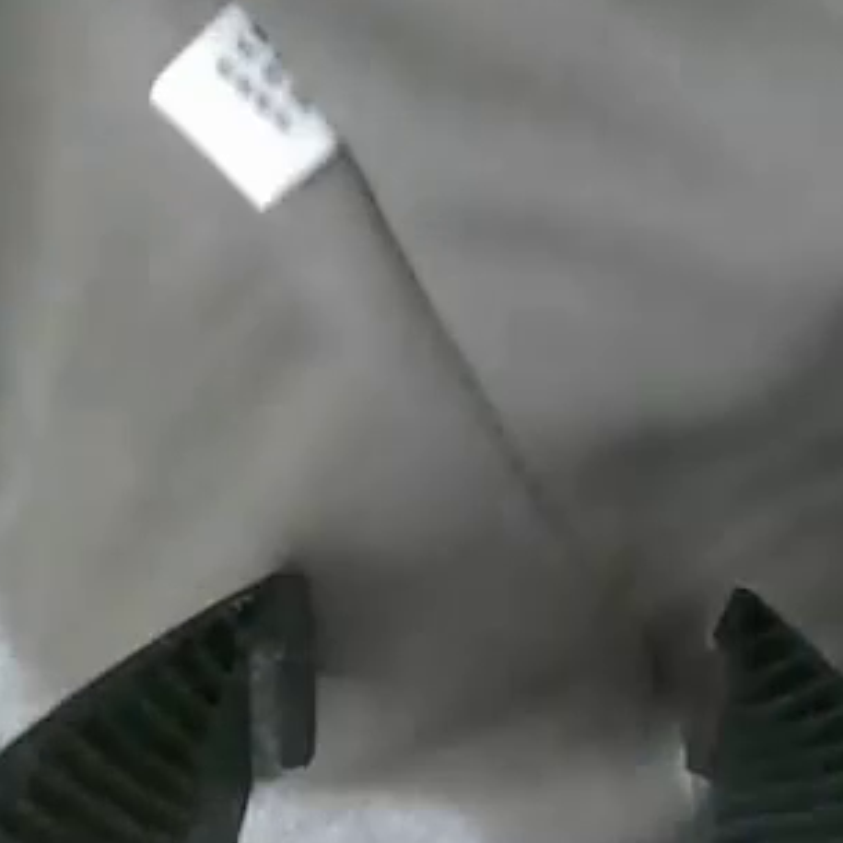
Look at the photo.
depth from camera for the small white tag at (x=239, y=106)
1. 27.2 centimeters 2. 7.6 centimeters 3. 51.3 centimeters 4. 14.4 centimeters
4.
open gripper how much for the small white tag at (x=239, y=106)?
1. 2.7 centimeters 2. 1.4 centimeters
2.
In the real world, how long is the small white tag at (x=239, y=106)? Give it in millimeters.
20 millimeters
